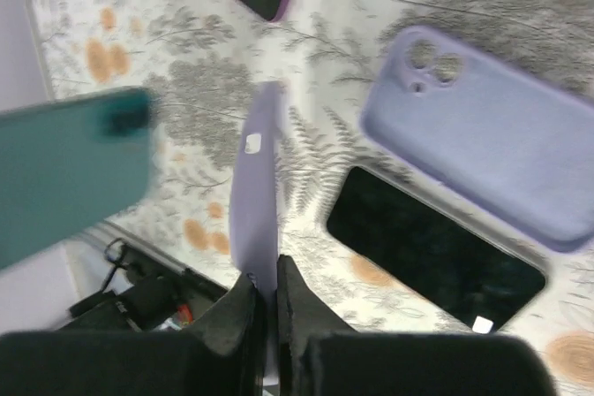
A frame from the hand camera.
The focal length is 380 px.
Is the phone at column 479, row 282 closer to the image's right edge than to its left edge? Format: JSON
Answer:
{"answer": "yes"}
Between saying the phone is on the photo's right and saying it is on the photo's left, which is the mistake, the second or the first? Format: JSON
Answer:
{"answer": "the second"}
